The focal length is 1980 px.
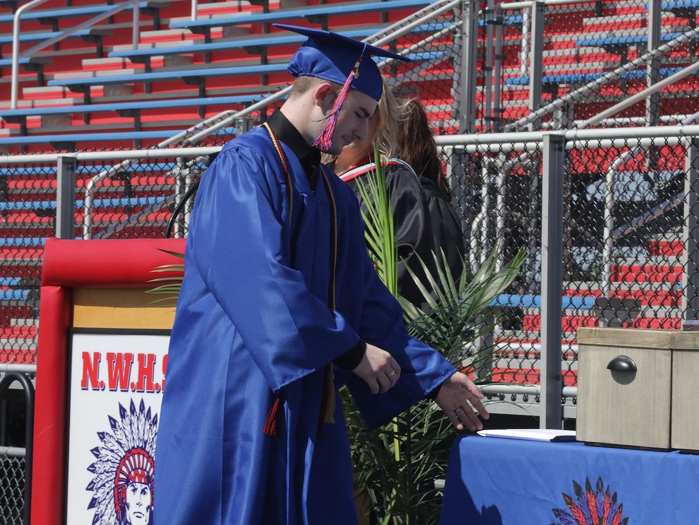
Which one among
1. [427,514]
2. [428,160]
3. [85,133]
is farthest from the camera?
[85,133]

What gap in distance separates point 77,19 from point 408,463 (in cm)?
2185

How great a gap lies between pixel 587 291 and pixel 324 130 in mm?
5995

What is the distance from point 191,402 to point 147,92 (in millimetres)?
19108

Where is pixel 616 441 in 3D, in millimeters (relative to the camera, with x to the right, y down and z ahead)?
(565, 378, 4188)

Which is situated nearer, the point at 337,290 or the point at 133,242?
the point at 337,290

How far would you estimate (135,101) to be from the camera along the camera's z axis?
22702 millimetres

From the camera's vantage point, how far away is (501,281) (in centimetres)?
606

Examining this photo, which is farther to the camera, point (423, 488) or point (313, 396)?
point (423, 488)

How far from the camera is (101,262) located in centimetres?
579

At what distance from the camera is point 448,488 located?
4.68 m

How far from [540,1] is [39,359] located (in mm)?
6830

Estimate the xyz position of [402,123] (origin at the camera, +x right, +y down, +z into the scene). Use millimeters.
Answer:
(173, -451, 6410)

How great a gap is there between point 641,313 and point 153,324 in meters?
4.12

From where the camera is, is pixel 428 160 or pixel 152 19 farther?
pixel 152 19

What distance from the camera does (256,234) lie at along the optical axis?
157 inches

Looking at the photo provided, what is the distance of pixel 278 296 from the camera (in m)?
3.91

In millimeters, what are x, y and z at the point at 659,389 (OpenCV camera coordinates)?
(637, 261, 4055)

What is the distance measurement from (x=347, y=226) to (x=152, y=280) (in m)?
1.20

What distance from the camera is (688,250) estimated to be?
280 inches

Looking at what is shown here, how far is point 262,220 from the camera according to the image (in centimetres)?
401

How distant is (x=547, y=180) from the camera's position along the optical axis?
6.50 m

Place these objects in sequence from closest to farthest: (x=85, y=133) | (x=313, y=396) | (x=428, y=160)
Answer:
(x=313, y=396) → (x=428, y=160) → (x=85, y=133)
